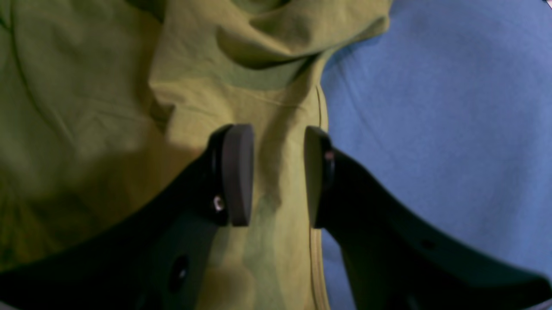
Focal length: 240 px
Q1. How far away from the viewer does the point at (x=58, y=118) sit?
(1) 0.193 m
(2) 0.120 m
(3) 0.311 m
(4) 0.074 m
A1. 1

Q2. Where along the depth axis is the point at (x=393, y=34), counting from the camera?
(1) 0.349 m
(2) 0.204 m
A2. 2

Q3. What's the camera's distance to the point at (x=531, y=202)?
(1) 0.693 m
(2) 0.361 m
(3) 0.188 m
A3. 3

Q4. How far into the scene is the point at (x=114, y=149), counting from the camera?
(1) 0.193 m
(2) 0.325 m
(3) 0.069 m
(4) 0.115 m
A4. 1

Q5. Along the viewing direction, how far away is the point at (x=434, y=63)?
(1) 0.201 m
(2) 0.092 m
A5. 1

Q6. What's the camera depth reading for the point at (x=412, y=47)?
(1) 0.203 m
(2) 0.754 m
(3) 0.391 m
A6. 1

